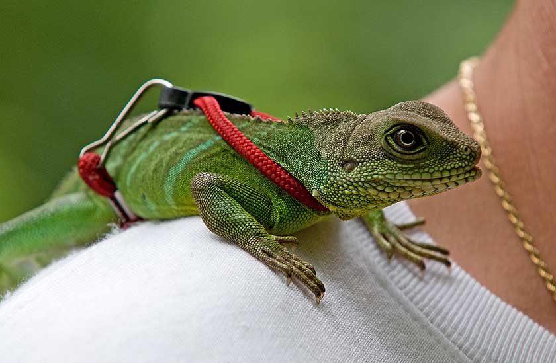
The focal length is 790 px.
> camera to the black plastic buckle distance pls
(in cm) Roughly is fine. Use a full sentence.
Measured from the camera, the black plastic buckle is 22 cm away.
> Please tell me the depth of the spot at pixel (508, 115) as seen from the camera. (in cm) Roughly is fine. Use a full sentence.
The spot at pixel (508, 115) lies at roughly 25 cm from the camera.
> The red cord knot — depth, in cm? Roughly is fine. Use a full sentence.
The z-distance from the camera to the red cord knot is 23 cm.
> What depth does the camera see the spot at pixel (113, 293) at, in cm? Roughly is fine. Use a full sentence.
Measured from the camera, the spot at pixel (113, 293) is 18 cm away.
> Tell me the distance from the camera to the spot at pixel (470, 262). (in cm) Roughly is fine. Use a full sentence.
As far as I can tell, the spot at pixel (470, 262) is 24 cm from the camera.
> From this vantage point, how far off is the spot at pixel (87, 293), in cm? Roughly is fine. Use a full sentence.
Looking through the camera, the spot at pixel (87, 293) is about 18 cm away.
